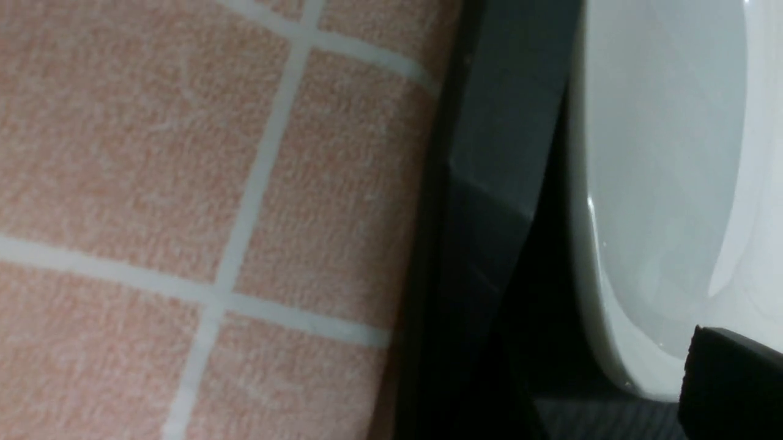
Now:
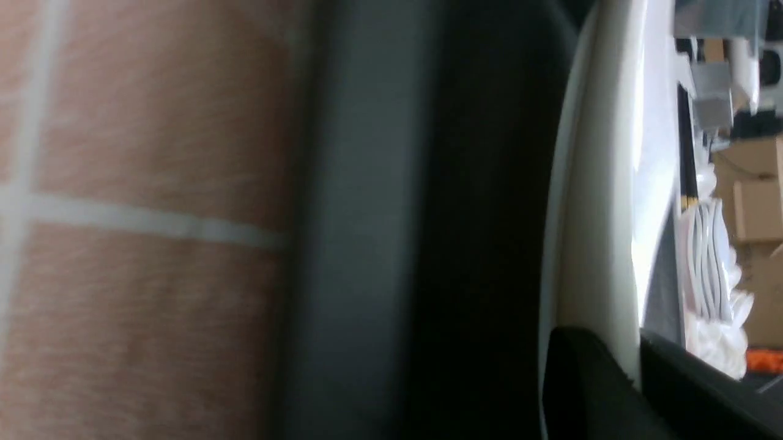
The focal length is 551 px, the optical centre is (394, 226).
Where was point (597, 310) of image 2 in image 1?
moved
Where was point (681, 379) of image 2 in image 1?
on the gripper
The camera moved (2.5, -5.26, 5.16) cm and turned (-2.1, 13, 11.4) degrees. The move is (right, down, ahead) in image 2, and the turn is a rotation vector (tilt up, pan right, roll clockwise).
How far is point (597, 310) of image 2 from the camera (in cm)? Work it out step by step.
Match in image 1: it moved, so can't triangulate
Estimated depth ≈ 11.0 cm
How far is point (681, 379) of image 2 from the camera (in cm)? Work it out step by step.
Match in image 1: it moves with the camera, so can't triangulate
Estimated depth ≈ 9.6 cm
